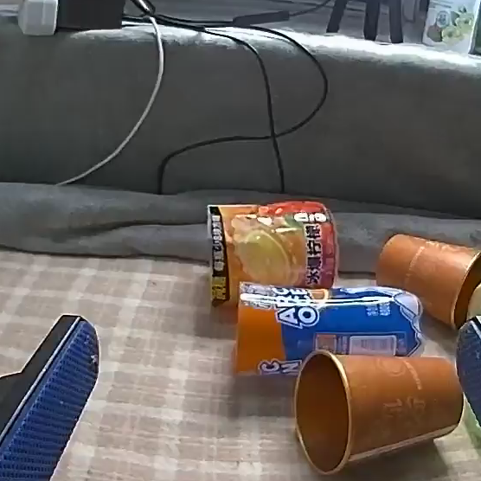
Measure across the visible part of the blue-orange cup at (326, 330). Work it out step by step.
True size ≈ 11.9 cm
Edges: (236, 329), (422, 333)
Size in the image = √((422 − 236)² + (333 − 329)²) = 186 px
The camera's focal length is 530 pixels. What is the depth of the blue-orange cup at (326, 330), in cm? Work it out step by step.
Depth = focal length × true size ÷ size in the image = 530 × 11.9 ÷ 186 = 33.9 cm
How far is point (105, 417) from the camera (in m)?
0.294
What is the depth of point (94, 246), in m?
0.461
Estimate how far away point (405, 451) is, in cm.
29.1
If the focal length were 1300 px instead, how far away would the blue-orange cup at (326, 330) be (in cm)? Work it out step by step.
Depth = focal length × true size ÷ size in the image = 1300 × 11.9 ÷ 186 = 83.2 cm
